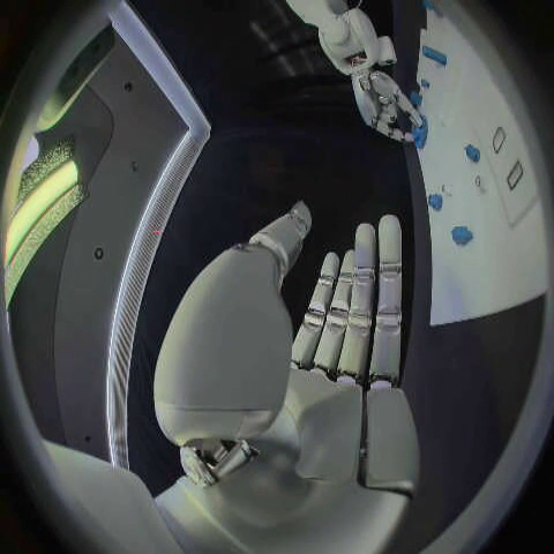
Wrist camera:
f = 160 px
Input: Does point (193, 221) appear closer to the camera than point (240, 217) in this picture? Answer in JSON.
Output: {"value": false}
Input: How far is point (203, 236) from point (240, 217) (inches)? Answer in JSON.
Output: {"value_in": 10.1}
Input: Tell me how far into the scene point (274, 118) sits, measured from the camera. I need it in inches. Answer in JSON.
Output: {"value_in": 40.3}
Input: which one is more distant point (225, 172) or point (249, 118)
Answer in JSON.
Output: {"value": "point (249, 118)"}
